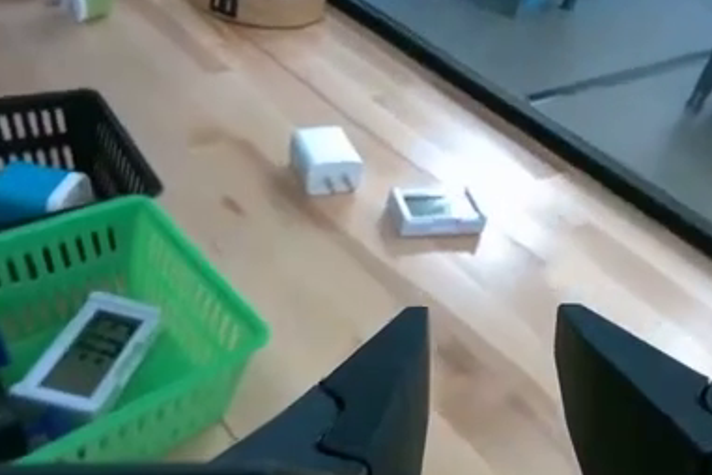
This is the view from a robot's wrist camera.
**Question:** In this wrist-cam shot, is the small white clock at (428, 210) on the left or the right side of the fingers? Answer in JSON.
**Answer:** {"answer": "left"}

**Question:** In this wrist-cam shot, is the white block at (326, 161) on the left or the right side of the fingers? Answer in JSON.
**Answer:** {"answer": "left"}

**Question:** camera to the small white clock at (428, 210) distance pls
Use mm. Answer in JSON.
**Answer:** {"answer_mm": 412}

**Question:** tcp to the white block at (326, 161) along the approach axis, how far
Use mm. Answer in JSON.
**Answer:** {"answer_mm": 301}

